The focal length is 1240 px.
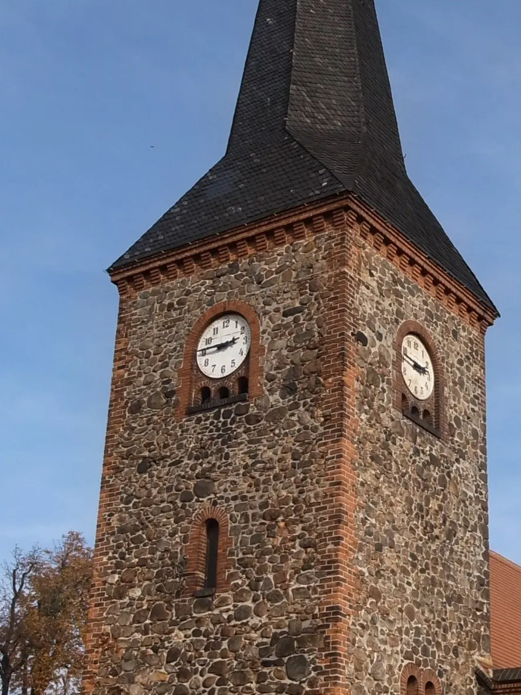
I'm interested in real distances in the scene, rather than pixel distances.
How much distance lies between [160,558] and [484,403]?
705cm

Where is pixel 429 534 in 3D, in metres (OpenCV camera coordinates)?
(2.79, 3.08, 20.20)

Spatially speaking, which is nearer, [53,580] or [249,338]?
[249,338]

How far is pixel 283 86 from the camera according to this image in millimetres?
24275

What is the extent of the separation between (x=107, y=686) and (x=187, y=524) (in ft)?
9.21

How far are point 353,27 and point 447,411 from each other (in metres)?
8.51

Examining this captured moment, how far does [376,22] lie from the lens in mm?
27164

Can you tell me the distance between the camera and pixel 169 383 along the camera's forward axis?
2134 centimetres

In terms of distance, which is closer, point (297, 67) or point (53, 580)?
point (297, 67)

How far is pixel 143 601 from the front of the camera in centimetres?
1971

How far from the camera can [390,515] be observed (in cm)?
1926

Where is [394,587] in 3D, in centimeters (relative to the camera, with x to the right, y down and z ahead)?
(206, 370, 1887)

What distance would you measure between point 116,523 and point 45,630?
16.0 metres

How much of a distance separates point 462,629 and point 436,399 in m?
4.01

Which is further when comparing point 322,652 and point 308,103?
point 308,103

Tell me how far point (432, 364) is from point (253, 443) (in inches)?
158

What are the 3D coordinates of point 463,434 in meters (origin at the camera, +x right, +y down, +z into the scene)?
(3.66, 1.56, 22.15)

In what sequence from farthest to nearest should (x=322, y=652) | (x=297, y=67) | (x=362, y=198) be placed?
(x=297, y=67) → (x=362, y=198) → (x=322, y=652)

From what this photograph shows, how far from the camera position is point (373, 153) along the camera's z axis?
2329 cm

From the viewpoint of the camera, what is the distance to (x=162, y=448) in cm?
2080

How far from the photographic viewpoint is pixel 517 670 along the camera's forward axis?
2024cm

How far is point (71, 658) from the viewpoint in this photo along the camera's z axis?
111 ft

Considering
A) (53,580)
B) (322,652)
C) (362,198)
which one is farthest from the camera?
(53,580)
